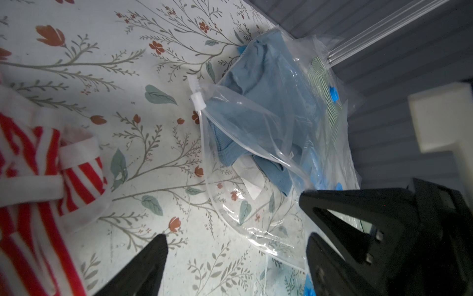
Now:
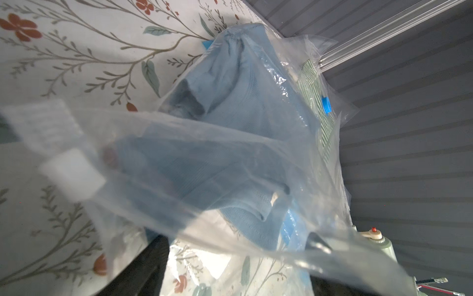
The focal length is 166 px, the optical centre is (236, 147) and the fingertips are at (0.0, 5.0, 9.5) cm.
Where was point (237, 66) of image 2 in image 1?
[263, 63]
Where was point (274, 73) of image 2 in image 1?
[288, 67]
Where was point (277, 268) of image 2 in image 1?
[294, 211]
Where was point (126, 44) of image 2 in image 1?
[197, 52]
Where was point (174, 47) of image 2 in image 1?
[221, 52]
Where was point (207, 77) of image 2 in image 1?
[243, 71]
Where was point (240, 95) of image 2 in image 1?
[265, 83]
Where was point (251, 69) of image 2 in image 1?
[272, 65]
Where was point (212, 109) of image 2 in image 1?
[247, 92]
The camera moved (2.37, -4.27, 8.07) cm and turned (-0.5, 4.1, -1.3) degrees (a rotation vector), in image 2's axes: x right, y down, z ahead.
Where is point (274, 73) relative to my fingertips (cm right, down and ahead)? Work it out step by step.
Same point in image 1: (288, 67)
Lens distortion: small
Without the rotation = (288, 67) rotated by (0.5, -4.1, 1.3) degrees = (277, 68)
Shift in y = 68 - 73 = -5 px, too small to triangulate
Estimated depth ≈ 22.9 cm
Right of the camera ≈ 5.3 cm
Down from the camera ≈ -9.6 cm
From the fingertips = (right, down, depth) - fingertips = (5.3, -9.6, 22.9) - (0.0, 5.0, 9.5) = (5.3, -14.6, 13.4) cm
Would the fingertips close on that exact spot? no
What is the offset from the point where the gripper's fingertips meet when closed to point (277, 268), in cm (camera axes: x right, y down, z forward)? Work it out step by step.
Same point in image 1: (294, 211)
Lens distortion: small
Without the rotation = (294, 211) rotated by (0.5, -4.1, 1.3) degrees = (279, 209)
Shift in y = 209 - 268 = -59 px
Pixels from centre = 209 - 147 = 62 px
Depth = (focal length * move down - pixels from centre * move ahead) / shift = (166 * (-4.27) - 62 * 8.07) / (-59) = (-708.82 - 500.34) / (-59) = -1209.16 / (-59) = 20.5 cm
Right of the camera ≈ 5.1 cm
Down from the camera ≈ 13.9 cm
From the fingertips = (right, down, depth) - fingertips = (5.1, 13.9, 20.5) - (0.0, 5.0, 9.5) = (5.1, 8.9, 11.0) cm
Would the fingertips close on that exact spot? no
